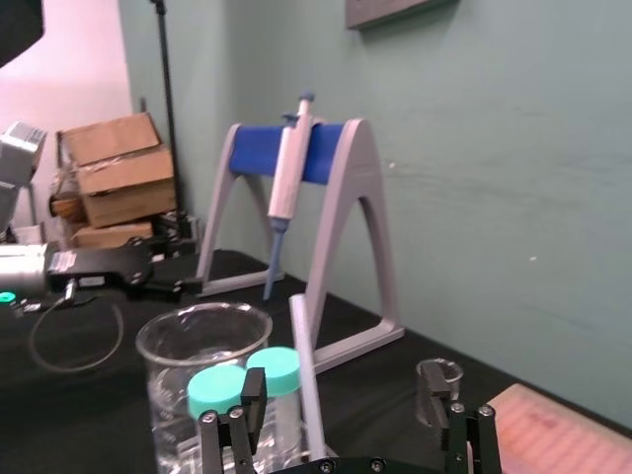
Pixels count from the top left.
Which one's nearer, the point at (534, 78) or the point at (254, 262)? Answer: The point at (534, 78)
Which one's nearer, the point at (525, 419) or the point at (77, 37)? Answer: The point at (525, 419)
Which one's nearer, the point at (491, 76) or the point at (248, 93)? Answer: The point at (491, 76)
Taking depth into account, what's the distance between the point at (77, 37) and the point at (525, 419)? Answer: About 2.721 metres
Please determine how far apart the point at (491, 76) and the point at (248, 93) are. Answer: About 0.826 metres
